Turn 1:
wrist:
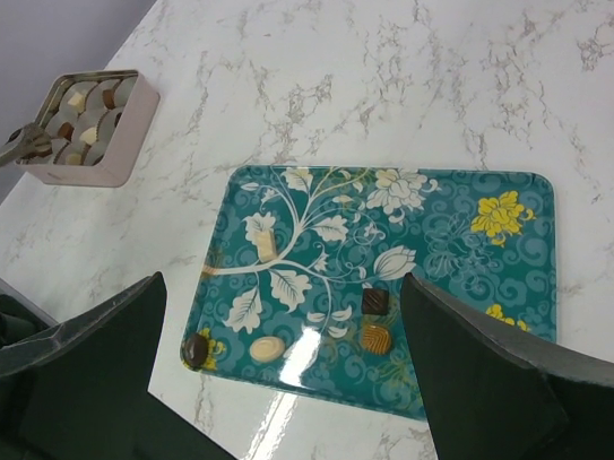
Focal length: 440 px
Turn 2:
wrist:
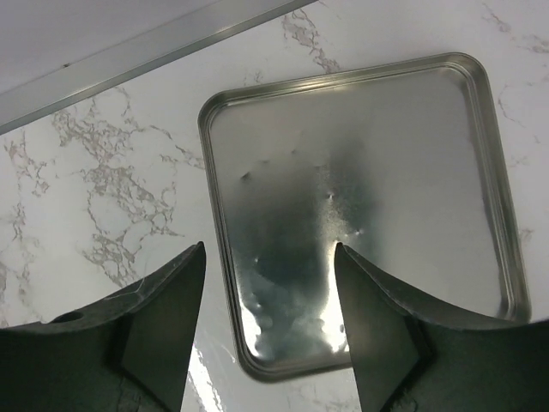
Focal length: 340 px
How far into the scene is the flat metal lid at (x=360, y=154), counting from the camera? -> The depth is 22.3 cm.
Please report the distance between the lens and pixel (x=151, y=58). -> Approximately 22.9 cm.
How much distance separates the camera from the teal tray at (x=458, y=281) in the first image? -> 46.0 cm.
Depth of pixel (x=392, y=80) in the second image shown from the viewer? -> Roughly 22.5 cm from the viewpoint.
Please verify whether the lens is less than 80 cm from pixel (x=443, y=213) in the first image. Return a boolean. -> True
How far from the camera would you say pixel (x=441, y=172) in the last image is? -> I'd estimate 22.3 cm.
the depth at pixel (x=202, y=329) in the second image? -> Estimated at 21.9 cm.
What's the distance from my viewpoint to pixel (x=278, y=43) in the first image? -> 68.4 cm.
